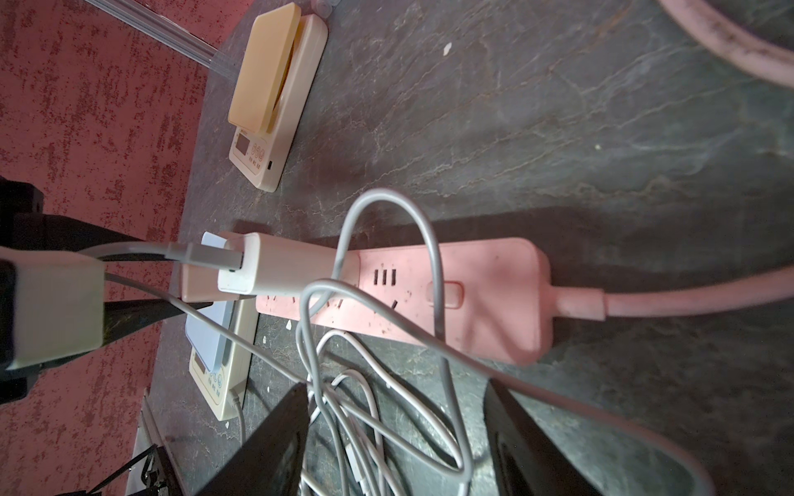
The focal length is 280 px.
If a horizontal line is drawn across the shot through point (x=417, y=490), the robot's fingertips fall above it.
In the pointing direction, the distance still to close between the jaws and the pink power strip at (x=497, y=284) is 3 cm.
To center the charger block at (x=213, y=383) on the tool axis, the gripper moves 20 cm to the left and 17 cm down.
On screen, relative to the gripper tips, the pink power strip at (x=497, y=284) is higher.
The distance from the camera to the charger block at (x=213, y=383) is 30 cm.
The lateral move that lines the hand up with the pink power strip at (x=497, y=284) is 4 cm to the right.
